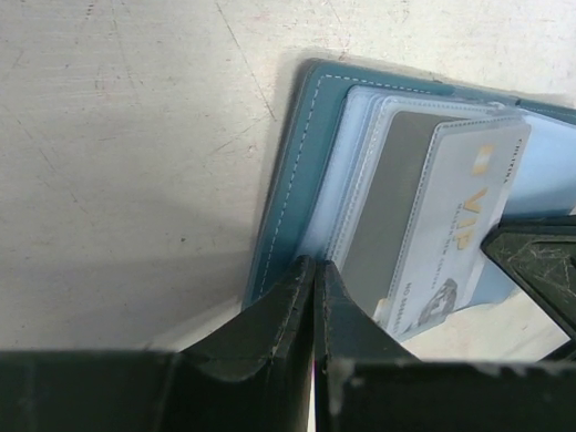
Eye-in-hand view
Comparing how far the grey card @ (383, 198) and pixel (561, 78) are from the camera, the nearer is the grey card @ (383, 198).
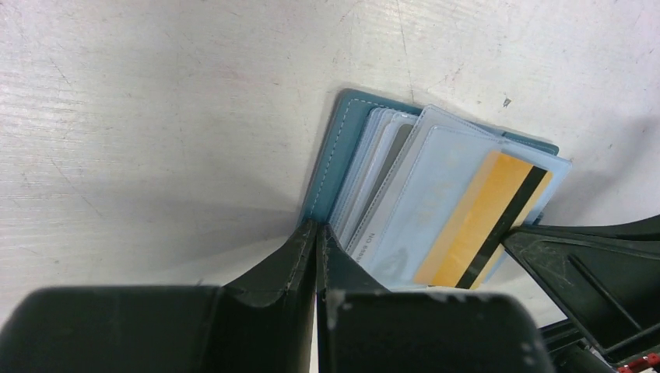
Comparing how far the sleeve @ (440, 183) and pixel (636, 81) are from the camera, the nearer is the sleeve @ (440, 183).
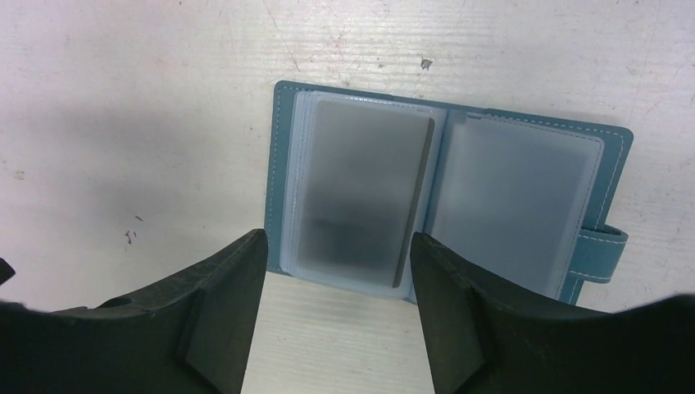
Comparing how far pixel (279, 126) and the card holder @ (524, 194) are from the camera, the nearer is the card holder @ (524, 194).
